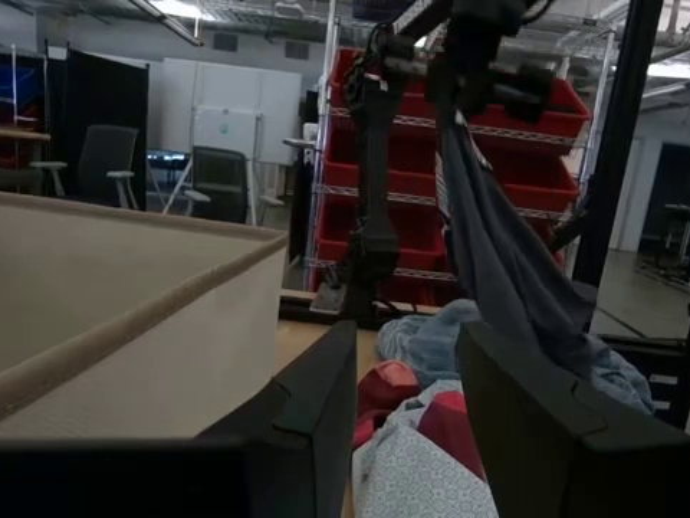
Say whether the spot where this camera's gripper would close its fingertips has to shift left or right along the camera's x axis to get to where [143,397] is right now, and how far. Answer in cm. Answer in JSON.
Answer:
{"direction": "left", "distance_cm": 8.9}

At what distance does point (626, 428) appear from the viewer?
5.8cm

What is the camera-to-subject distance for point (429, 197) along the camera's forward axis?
6.404ft

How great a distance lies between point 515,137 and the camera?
187.4 cm

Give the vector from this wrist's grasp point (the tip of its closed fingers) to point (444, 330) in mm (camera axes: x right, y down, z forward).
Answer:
(102, 64, 433)

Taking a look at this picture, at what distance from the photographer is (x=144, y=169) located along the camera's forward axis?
3.736m

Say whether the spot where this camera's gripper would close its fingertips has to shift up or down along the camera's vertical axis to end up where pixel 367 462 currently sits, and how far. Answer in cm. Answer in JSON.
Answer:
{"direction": "down", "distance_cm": 14.2}

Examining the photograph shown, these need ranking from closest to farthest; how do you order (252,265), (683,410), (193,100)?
(252,265) → (683,410) → (193,100)

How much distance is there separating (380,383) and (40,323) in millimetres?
325

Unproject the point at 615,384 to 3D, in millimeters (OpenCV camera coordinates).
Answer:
(320, 148, 527)

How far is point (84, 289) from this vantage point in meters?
0.388

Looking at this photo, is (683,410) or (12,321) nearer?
(12,321)

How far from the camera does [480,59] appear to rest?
48.3cm

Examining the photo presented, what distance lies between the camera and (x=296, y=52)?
4957mm

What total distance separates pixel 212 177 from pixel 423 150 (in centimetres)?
220.7

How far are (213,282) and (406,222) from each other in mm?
1870

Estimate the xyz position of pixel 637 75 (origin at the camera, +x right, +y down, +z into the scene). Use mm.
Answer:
(455, -285, 696)

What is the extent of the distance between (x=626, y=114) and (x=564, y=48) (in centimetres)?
434.4

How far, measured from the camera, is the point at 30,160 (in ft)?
12.146

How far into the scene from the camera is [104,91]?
3948mm

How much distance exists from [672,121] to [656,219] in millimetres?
1077

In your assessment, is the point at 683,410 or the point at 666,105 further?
the point at 666,105

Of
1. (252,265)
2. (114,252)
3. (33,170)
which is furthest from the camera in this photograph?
(33,170)

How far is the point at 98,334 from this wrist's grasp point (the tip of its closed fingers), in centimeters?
9.2

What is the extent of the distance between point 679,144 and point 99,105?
5703 millimetres

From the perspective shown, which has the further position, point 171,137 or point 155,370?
point 171,137

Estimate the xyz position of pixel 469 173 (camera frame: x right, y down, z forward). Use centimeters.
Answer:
(13.2, -9.0, 48.8)
